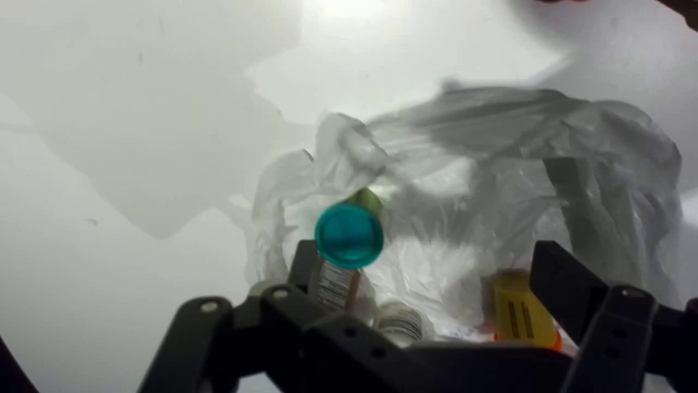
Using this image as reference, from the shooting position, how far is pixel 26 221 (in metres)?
0.41

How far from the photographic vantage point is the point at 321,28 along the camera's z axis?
0.29 metres

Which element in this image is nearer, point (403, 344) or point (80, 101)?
point (403, 344)

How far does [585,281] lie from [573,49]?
206 mm

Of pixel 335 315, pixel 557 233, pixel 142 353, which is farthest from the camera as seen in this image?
pixel 142 353

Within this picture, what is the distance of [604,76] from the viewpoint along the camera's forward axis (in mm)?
272

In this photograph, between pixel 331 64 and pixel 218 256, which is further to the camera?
pixel 218 256

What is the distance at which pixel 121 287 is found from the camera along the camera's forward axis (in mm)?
427

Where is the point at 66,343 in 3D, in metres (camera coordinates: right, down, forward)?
(-0.340, 0.172, 0.478)

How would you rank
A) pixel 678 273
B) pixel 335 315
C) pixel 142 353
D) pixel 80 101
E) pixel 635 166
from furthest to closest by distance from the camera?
pixel 142 353 → pixel 80 101 → pixel 678 273 → pixel 635 166 → pixel 335 315

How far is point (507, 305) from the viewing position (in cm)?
31.2

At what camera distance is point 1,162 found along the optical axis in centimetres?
39.1

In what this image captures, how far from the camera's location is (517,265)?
1.085ft

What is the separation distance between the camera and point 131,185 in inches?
14.73

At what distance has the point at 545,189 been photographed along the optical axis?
0.31 metres

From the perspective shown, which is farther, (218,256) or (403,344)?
(218,256)

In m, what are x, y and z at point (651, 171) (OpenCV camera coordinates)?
(0.186, -0.017, 0.248)

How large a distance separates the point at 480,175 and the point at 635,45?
0.420 ft

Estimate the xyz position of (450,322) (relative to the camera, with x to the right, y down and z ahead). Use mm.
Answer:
(88, 109, 355)

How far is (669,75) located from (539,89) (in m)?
0.08

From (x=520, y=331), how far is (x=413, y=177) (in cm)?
14.4

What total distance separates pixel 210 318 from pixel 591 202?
268mm

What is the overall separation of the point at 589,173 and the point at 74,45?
404 mm
